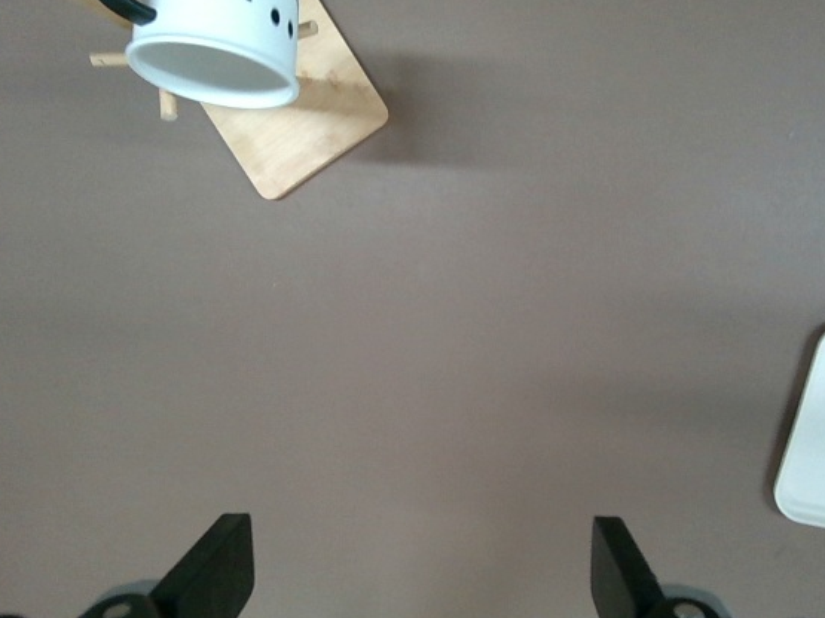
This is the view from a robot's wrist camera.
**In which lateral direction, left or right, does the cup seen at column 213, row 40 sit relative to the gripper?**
The cup seen at column 213, row 40? left.

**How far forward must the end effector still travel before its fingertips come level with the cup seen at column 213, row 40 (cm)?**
15.8 cm in the pointing direction.

